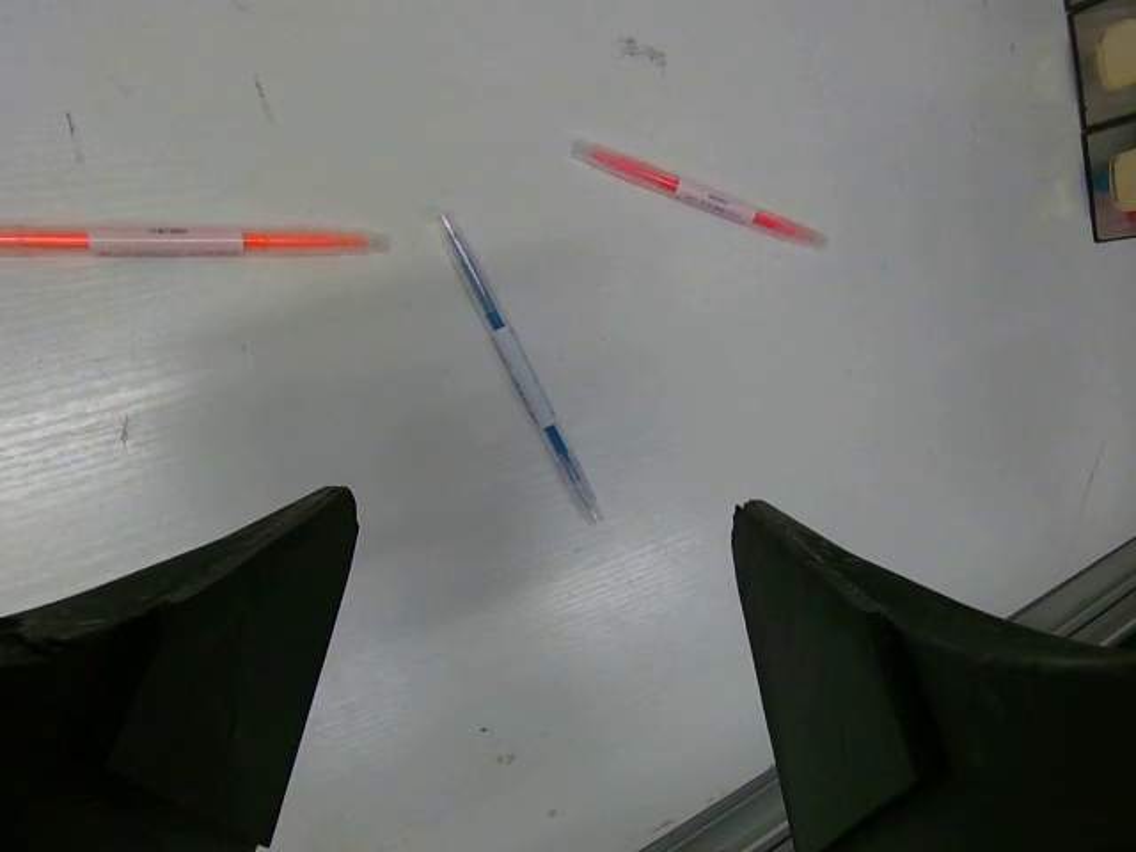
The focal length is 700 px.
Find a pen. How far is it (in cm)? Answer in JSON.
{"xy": [519, 368], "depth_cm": 30.6}
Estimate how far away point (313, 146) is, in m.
0.268
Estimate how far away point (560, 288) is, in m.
0.317
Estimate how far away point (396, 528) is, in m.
0.291
